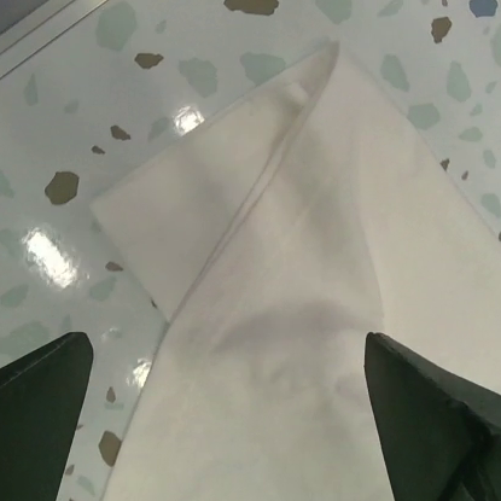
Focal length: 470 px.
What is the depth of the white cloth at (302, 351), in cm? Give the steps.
True span ≈ 25.1 cm
Edge pixels: (114, 471), (488, 233)
Apparent span = √((488 - 114)² + (471 - 233)²) = 443 px
Depth = focal length · true span / apparent span = 470 · 25.1 / 443 = 26.6 cm
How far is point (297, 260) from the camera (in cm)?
25.6
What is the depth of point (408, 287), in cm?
26.6
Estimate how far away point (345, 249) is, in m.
0.259
